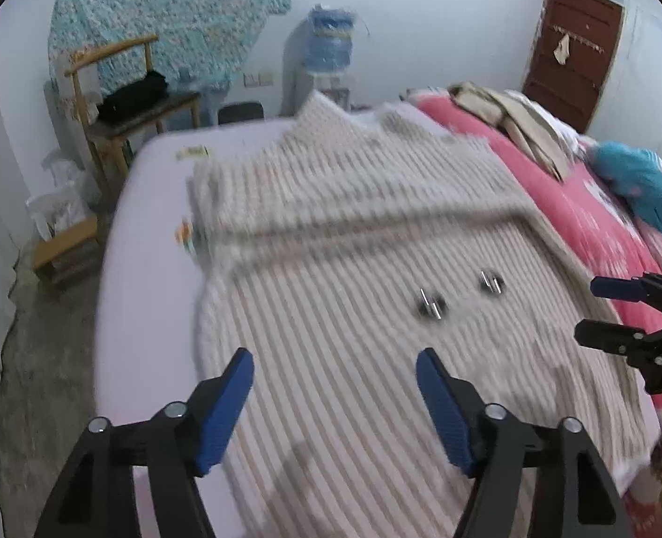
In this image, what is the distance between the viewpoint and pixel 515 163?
1.370 ft

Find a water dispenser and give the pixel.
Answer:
(330, 50)

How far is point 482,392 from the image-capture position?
0.593 ft

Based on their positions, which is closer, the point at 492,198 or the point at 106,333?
the point at 106,333

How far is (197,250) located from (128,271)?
0.255 ft

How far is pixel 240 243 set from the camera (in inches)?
9.47

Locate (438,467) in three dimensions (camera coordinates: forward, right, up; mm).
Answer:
(143, 69, -126)

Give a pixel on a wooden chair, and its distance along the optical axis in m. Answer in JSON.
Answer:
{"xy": [141, 123], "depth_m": 0.697}

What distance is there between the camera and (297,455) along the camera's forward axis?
0.153m

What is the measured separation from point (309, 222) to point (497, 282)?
18.9cm

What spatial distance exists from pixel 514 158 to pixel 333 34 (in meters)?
1.262

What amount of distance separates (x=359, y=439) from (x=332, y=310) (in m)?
0.102

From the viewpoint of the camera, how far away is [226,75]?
121.3 centimetres

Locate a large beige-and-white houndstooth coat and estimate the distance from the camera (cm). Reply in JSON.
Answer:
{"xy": [377, 267], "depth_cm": 25.7}

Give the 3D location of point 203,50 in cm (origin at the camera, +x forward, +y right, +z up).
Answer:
(106.4, -65.8, 114.5)

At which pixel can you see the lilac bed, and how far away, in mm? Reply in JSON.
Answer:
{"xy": [144, 267], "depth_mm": 242}

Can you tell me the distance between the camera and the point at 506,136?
1.611 ft

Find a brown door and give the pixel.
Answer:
[570, 46]

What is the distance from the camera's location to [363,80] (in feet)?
4.842

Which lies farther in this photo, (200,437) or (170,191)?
(170,191)

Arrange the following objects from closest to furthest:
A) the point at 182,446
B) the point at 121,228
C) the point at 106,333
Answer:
the point at 182,446
the point at 106,333
the point at 121,228

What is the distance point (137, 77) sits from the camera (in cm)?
96.9
